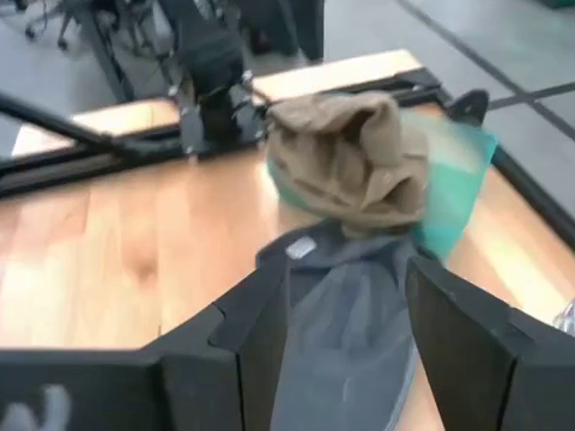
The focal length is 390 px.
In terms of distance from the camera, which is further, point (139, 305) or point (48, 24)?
point (48, 24)

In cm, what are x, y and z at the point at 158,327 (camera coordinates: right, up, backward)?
(-14.2, -12.4, -44.2)

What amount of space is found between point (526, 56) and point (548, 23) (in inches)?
21.63

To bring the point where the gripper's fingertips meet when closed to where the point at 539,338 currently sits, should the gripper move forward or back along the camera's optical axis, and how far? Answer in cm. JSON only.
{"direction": "back", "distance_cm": 4.7}

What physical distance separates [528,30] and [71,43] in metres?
3.265

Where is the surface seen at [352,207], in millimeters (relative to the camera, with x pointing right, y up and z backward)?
(71, 9, -419)

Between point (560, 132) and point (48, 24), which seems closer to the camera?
point (560, 132)

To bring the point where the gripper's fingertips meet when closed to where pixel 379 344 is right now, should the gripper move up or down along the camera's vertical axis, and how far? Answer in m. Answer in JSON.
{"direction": "down", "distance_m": 0.110}

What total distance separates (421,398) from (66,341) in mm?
378

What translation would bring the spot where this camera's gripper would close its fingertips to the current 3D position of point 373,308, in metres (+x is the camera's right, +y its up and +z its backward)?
(0.071, -0.078, -0.290)

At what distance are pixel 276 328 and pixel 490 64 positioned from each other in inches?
107.96

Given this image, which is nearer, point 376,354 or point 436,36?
point 376,354

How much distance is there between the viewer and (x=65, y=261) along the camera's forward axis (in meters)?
0.522

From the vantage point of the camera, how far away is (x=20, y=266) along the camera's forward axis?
0.524 meters

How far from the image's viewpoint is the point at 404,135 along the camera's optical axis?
17.54 inches

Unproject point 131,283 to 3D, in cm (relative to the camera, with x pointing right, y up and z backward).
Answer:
(-18.9, -8.2, -48.7)

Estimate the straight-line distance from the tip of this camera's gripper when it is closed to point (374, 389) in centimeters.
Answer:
29.0

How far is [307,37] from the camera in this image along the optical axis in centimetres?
31.3

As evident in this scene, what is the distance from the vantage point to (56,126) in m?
0.551

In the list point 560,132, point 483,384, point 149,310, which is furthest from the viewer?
point 560,132

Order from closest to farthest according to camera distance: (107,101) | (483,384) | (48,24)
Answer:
(483,384), (107,101), (48,24)

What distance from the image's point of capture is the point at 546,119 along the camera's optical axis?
6.339 ft

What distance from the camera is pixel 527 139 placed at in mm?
1840

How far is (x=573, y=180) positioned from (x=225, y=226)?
1.755 metres

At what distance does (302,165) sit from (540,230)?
310 mm

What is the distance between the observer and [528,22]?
2.640 m

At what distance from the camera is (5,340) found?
1.488ft
